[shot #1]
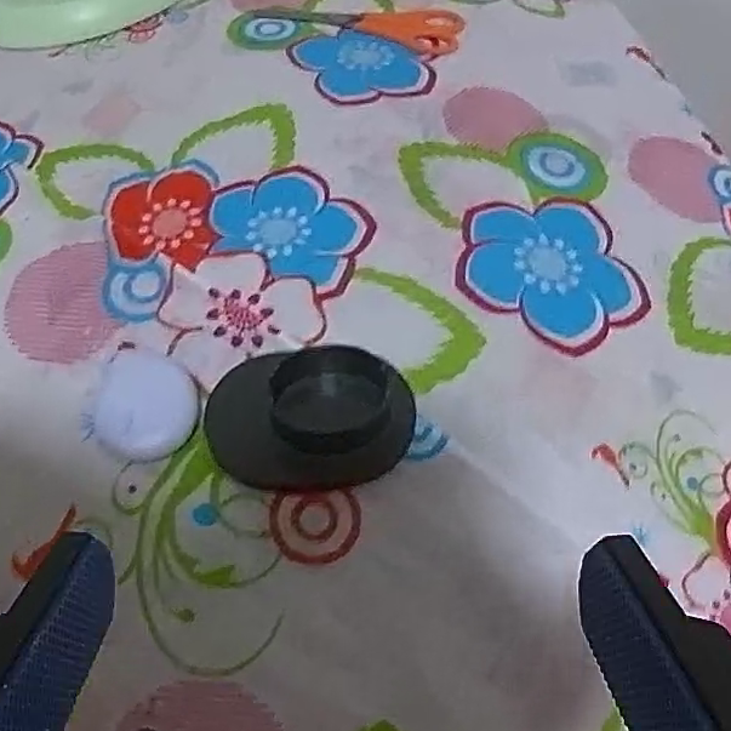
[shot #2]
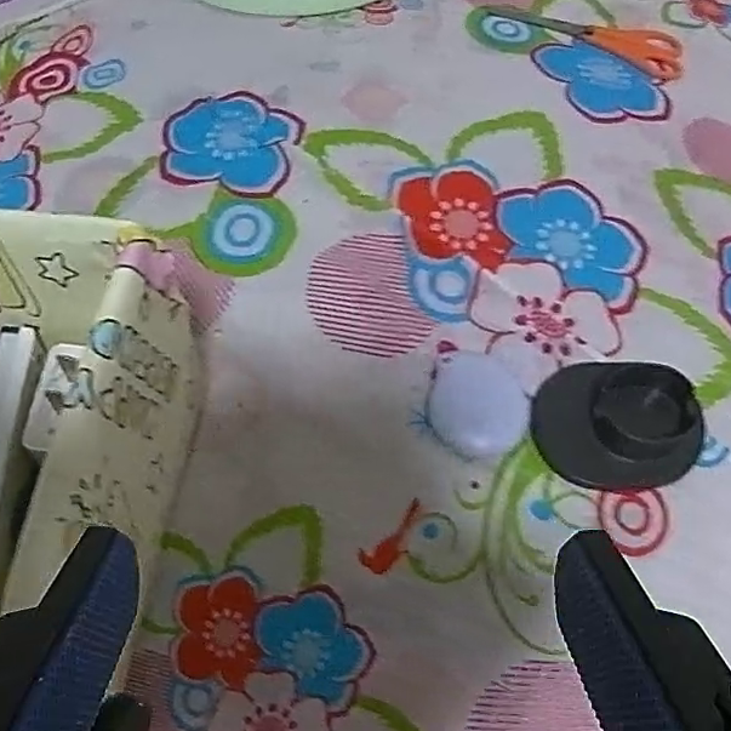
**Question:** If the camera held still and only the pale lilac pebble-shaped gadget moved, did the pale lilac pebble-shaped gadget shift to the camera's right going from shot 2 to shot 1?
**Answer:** No

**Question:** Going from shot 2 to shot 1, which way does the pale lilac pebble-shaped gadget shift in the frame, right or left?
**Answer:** Left

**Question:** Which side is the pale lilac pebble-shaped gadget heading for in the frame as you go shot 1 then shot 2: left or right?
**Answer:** Right

